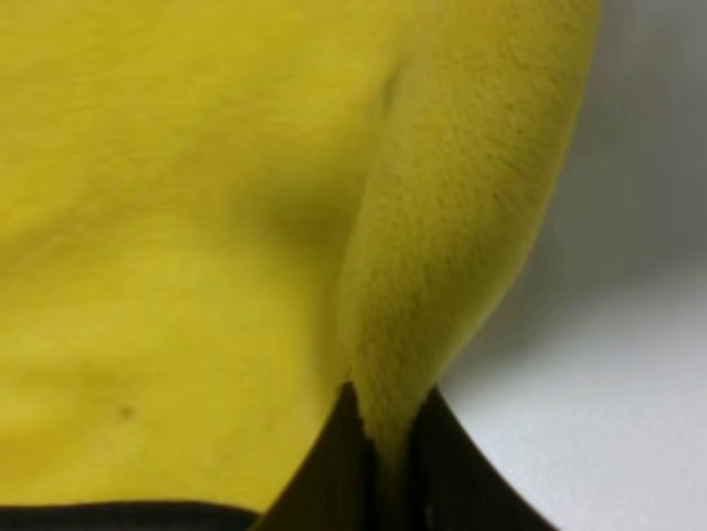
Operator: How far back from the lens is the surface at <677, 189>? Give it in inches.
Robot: Maybe 6.6 inches.
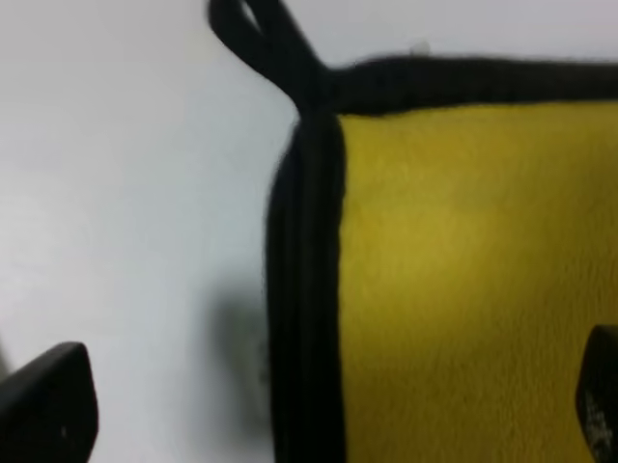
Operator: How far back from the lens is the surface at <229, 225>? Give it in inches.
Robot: Maybe 7.3 inches.
